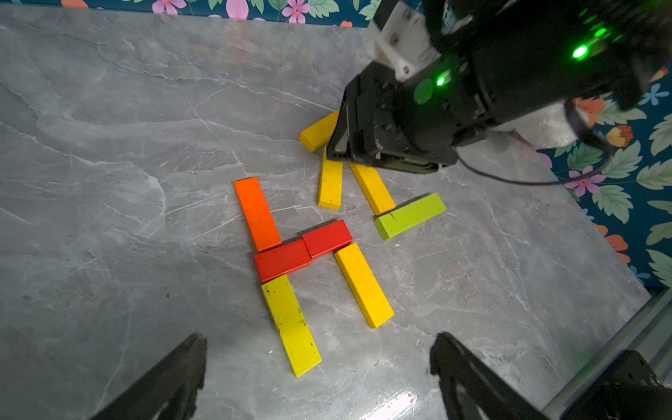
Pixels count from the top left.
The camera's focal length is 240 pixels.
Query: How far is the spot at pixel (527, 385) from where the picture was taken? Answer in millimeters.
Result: I'd say 295 mm.
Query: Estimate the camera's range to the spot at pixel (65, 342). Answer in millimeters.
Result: It's roughly 200 mm from the lens.
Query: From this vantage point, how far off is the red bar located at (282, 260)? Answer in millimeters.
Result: The depth is 265 mm.
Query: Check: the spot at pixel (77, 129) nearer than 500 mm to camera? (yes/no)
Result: yes
